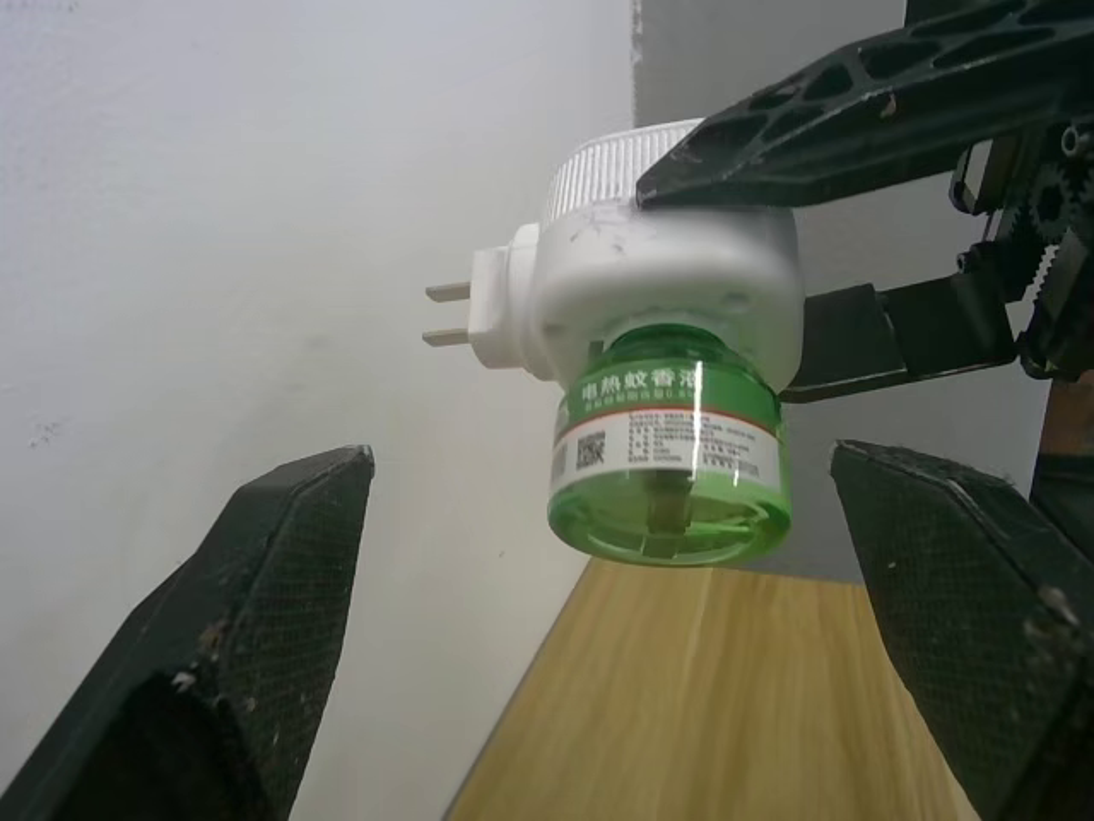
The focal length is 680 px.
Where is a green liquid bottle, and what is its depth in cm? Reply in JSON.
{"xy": [667, 466], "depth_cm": 9.4}
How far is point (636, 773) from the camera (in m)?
0.357
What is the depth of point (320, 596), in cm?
7.9
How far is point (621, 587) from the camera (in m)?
0.529
